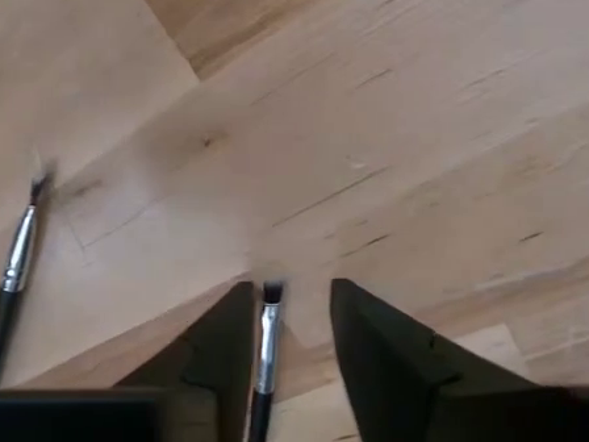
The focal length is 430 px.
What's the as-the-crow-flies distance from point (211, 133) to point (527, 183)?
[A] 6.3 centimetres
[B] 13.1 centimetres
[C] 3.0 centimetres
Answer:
[A]
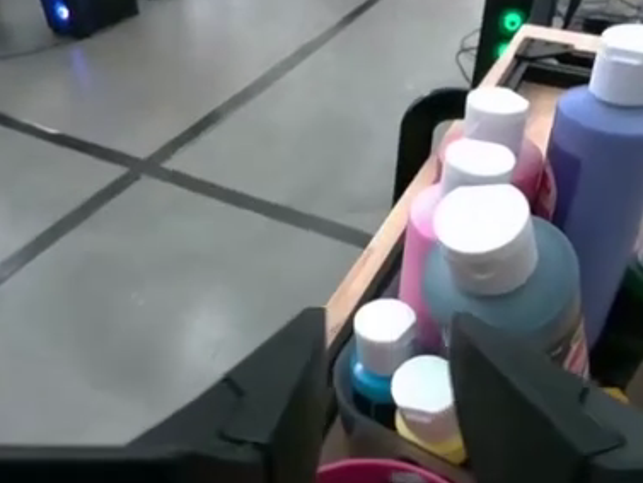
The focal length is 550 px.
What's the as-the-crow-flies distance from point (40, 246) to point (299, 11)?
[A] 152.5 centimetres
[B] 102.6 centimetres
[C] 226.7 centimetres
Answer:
[C]
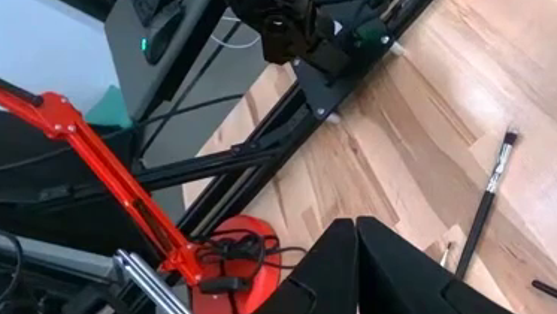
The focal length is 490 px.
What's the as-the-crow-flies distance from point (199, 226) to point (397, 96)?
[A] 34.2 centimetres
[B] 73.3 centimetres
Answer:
[A]
